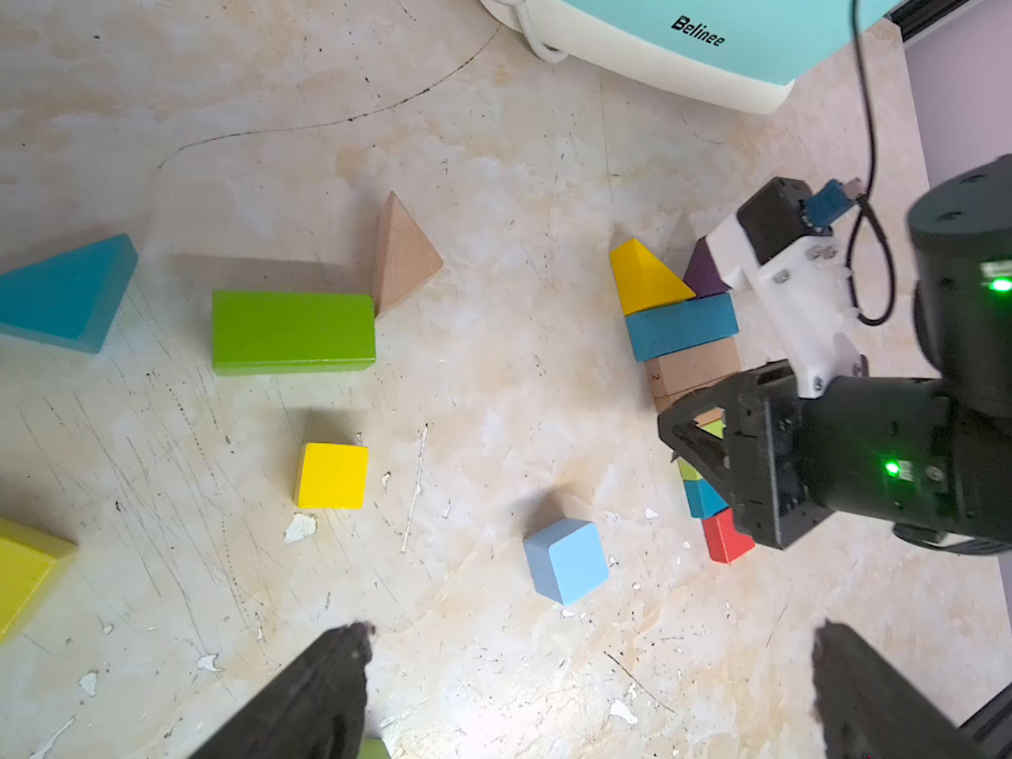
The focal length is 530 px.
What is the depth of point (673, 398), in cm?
34.5
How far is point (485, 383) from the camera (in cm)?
29.2
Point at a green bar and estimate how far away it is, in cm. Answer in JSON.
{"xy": [293, 328], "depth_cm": 21.9}
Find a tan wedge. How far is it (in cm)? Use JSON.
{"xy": [401, 257], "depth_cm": 24.8}
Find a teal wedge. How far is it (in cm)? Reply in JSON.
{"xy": [36, 299], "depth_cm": 17.9}
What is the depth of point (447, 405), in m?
0.28
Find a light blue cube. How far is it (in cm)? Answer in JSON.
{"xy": [565, 559], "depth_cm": 26.9}
